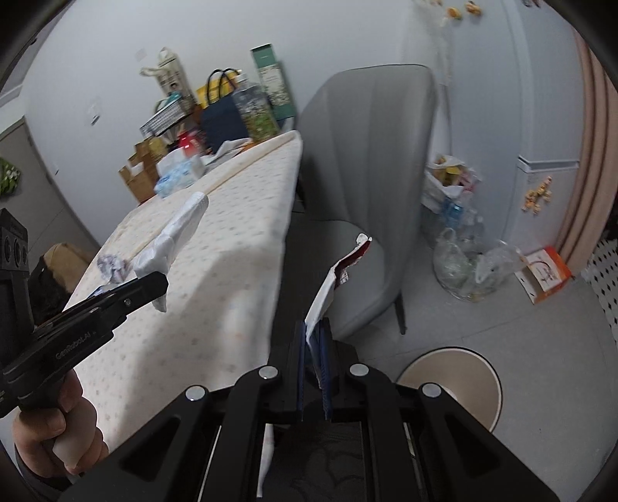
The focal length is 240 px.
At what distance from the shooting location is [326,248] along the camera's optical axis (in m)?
0.680

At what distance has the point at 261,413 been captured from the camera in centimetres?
6.2

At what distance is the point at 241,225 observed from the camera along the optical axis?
324 mm

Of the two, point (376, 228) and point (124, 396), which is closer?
point (124, 396)

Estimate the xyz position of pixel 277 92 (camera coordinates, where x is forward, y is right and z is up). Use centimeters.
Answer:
(77.1, -12.8, 69.8)

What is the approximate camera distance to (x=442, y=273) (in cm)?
87.7

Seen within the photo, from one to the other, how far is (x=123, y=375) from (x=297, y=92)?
1.092 meters

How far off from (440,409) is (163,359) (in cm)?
24.8

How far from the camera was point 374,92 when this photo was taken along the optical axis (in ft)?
1.417

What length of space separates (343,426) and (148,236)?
1.675 ft

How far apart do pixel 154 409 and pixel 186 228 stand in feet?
0.584

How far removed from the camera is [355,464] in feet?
0.763

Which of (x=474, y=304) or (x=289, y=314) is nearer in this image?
(x=289, y=314)

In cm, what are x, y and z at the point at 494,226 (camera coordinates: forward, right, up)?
(77.9, 79.2, 16.4)

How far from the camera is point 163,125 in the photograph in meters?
0.765

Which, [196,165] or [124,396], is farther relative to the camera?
[196,165]

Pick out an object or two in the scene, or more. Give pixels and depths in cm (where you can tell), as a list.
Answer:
- orange-edged carton (545, 274)
- floor (514, 324)
- round bin (456, 382): 45.9 cm

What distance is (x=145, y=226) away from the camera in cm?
48.9
